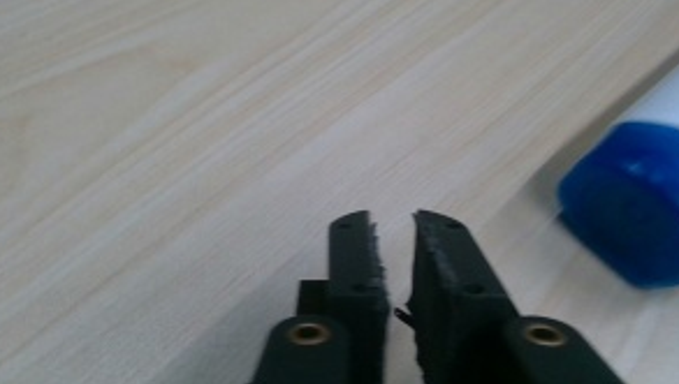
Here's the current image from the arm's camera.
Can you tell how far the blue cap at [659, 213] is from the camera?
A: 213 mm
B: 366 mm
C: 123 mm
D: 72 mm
C
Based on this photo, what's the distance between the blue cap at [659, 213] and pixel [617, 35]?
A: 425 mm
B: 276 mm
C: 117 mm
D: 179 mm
C
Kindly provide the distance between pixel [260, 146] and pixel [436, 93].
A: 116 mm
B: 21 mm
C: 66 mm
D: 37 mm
C
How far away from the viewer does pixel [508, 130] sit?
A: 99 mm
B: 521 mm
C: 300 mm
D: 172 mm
D
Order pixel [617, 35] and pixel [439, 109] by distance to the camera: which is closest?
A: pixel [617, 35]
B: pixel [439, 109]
B
